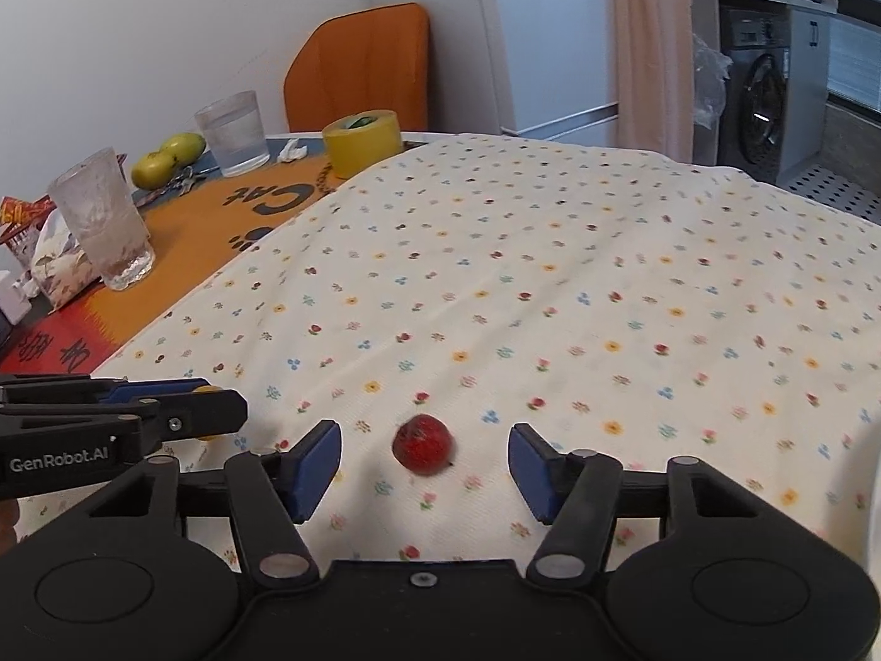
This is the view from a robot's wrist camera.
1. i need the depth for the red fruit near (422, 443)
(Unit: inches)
Depth: 7.2 inches.
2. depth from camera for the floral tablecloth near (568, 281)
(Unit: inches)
I'd estimate 10.3 inches.
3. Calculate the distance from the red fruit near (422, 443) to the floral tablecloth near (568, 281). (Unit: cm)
13.6 centimeters or so.
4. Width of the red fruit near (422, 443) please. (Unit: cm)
Something like 2.4 centimeters.
